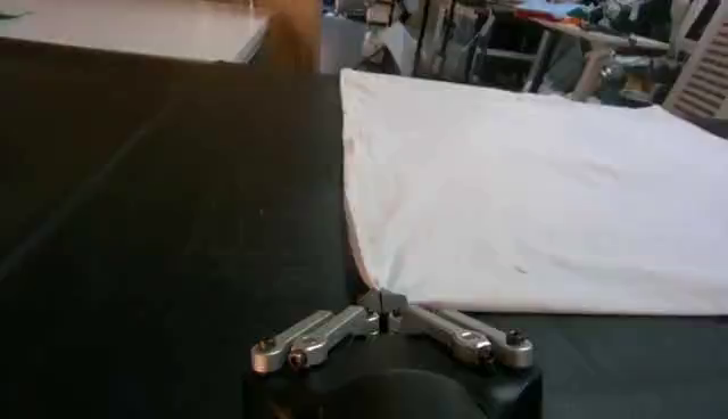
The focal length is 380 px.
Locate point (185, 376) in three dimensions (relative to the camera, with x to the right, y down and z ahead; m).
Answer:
(-0.086, 0.082, 0.183)

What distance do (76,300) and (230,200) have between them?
0.400ft

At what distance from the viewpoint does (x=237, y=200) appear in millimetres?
303

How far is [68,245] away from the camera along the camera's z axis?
0.796 feet

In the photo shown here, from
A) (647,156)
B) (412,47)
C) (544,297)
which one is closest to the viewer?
(544,297)

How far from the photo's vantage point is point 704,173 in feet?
1.459

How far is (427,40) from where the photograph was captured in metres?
3.409

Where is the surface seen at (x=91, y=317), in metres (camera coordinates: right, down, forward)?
(-0.147, 0.058, 0.203)

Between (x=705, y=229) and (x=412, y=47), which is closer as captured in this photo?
(x=705, y=229)

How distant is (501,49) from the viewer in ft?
12.704

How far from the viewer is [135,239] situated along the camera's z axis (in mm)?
255

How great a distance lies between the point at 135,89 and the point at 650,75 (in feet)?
6.253

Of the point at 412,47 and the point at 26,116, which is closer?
the point at 26,116

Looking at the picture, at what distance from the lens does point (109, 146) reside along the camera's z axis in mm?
347

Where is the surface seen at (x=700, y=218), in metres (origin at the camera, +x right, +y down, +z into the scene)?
(0.327, 0.008, 0.360)

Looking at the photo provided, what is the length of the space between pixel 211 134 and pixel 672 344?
1.361ft

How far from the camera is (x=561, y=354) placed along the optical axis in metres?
0.213

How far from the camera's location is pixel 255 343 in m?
0.202

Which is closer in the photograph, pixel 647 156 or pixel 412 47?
pixel 647 156

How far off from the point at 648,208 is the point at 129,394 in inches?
17.41

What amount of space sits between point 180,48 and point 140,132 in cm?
33.3

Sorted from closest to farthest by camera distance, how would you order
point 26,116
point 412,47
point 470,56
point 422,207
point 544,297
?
point 544,297
point 422,207
point 26,116
point 470,56
point 412,47

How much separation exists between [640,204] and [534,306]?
0.745 ft
